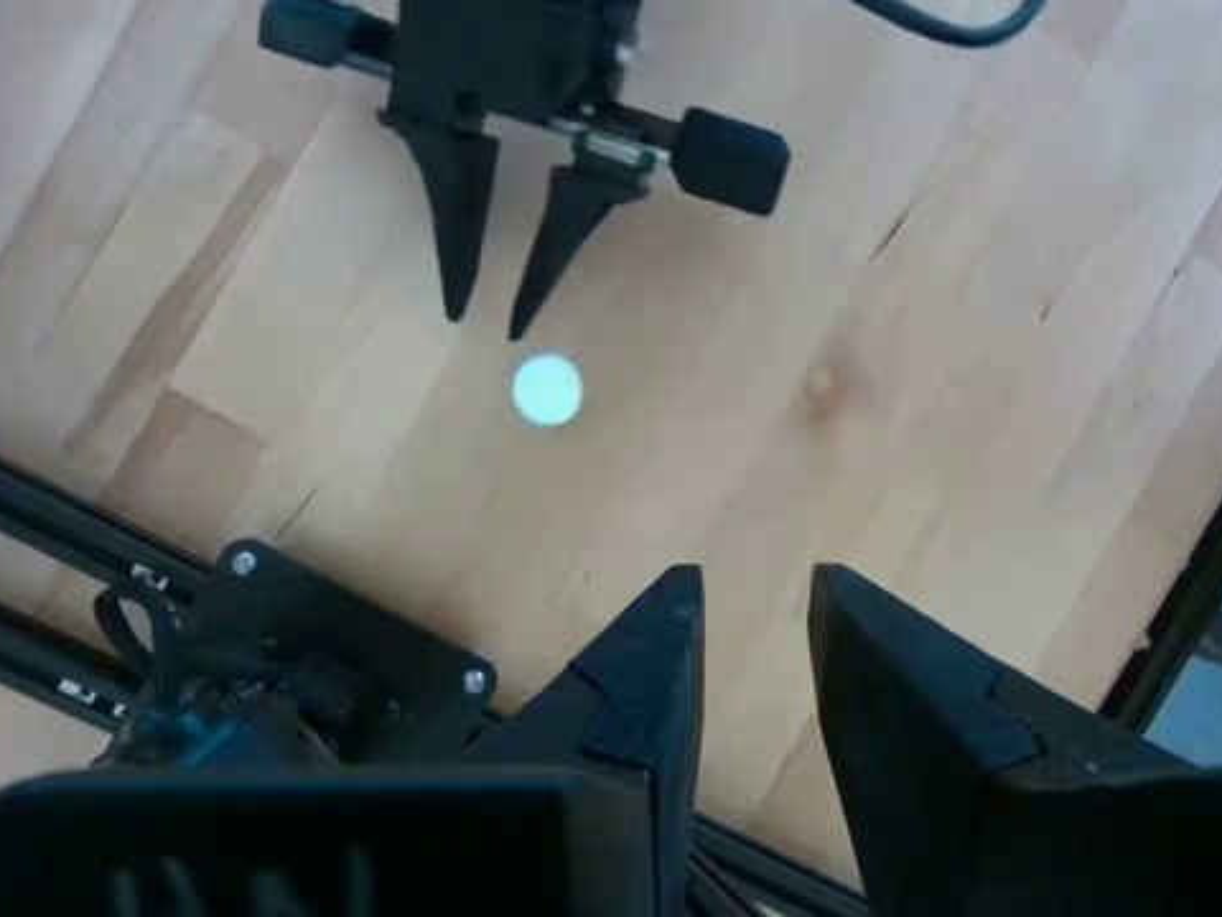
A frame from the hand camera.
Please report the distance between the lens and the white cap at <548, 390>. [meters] 0.369 meters
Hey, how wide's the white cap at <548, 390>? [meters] 0.030 meters
